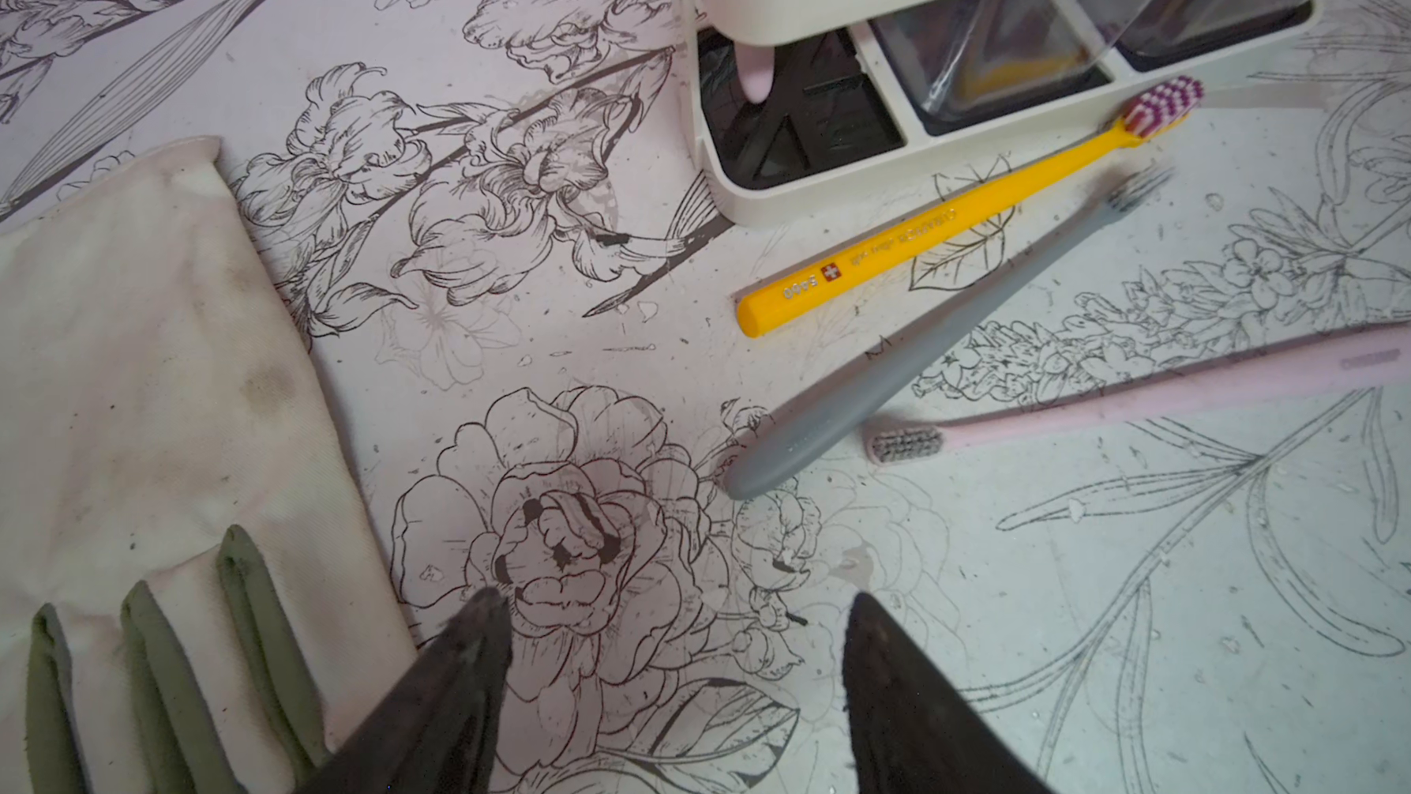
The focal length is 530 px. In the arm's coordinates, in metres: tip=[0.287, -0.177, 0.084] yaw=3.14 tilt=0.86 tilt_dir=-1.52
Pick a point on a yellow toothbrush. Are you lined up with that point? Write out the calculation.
Yellow toothbrush: at (1161, 107)
Going straight down, the gripper lands at: (693, 591)
Error right in the image ≈ 0.169 m
Error up in the image ≈ 0.145 m
Image right, in the arm's axes = (cos(yaw), sin(yaw)) = (cos(3.14), sin(3.14)) = (-1.000, 0.002)
Image up, in the arm's axes = (-sin(yaw), cos(yaw)) = (-0.002, -1.000)
Move = error right × image right + error up × image up = 0.169 × (-1.000, 0.002) + 0.145 × (-0.002, -1.000) = (-0.169, -0.145) m
Target = tip + move = (0.287, -0.177) + (-0.169, -0.145) = (0.118, -0.322) m
Distance to move = √((-0.169)² + (-0.145)²) = 0.223 m
Lined up (within 0.02 m)? 0.223 ≥ 0.02, so no
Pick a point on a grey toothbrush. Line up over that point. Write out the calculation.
Grey toothbrush: at (804, 433)
Going straight down, the gripper lands at: (693, 591)
Error right in the image ≈ 0.036 m
Error up in the image ≈ 0.043 m
Image right, in the arm's axes = (cos(yaw), sin(yaw)) = (cos(3.14), sin(3.14)) = (-1.000, 0.002)
Image up, in the arm's axes = (-sin(yaw), cos(yaw)) = (-0.002, -1.000)
Move = error right × image right + error up × image up = 0.036 × (-1.000, 0.002) + 0.043 × (-0.002, -1.000) = (-0.036, -0.043) m
Target = tip + move = (0.287, -0.177) + (-0.036, -0.043) = (0.251, -0.220) m
Distance to move = √((-0.036)² + (-0.043)²) = 0.056 m
Lined up already (within 0.02 m)? 0.056 ≥ 0.02, so no
